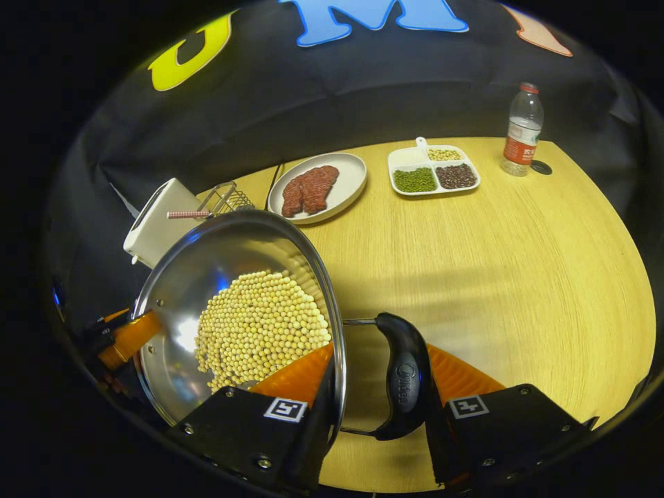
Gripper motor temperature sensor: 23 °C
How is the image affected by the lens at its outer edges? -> It is curved, with dark corners.
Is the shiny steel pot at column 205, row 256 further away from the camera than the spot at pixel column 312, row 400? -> yes
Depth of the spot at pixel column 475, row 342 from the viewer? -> 18.6 centimetres
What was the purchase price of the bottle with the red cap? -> The photo cannot show its price.
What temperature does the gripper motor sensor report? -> 23 °C
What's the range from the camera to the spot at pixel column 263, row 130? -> 45.9 centimetres
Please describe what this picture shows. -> A wide-angle view shows a metal pot containing round, pale yellow beans held near a gripper above a light wooden table, with a plate of reddish-brown meat-like pieces, a divided tray of beans, a white toaster and a bottle behind it.
